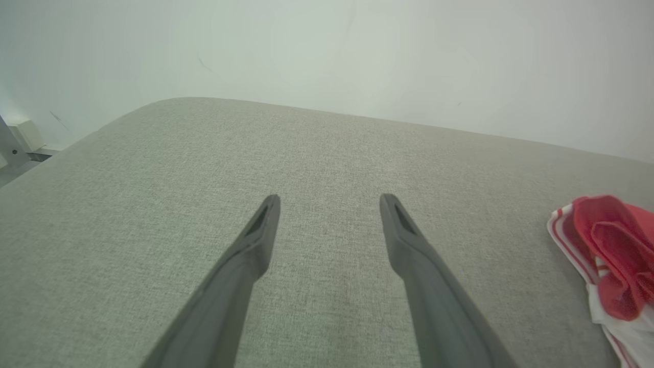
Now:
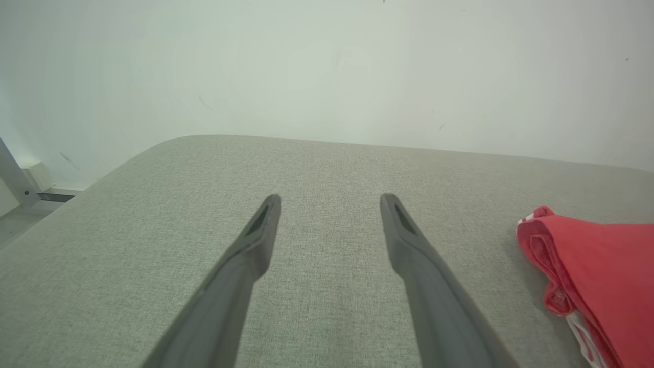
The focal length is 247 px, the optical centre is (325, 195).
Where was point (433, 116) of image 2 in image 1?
[450, 93]
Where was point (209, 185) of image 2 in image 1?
[200, 150]
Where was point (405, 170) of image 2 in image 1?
[422, 148]
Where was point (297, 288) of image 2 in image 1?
[294, 275]
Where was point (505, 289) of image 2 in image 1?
[534, 289]
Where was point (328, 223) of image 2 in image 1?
[333, 201]
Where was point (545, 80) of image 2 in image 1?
[577, 62]
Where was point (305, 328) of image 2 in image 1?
[301, 324]
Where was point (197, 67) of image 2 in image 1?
[195, 21]
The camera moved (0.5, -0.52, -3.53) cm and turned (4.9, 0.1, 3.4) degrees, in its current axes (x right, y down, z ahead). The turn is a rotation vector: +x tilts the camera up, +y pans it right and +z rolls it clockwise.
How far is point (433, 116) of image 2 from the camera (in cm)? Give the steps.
In image 1: (450, 93)
Lens distortion: small
Without the rotation = (450, 93) rotated by (-4.9, -0.1, -3.4) degrees = (440, 110)
Parallax in x = 440 - 433 = 7 px, too small to triangulate
Estimated depth ≈ 59.4 cm
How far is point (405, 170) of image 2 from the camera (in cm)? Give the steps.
In image 1: (422, 148)
Lens distortion: small
Without the rotation = (422, 148) rotated by (-4.9, -0.1, -3.4) degrees = (418, 164)
Parallax in x = 418 - 405 = 13 px
Pixels from centre = 418 - 325 = 93 px
Depth = (focal length × move right - pixels from centre × move ahead) / parallax = (247 × 0.5 - 93 × (-3.53)) / 13 = (123.5 - (-328.29)) / 13 = 451.79 / 13 = 34.8 cm
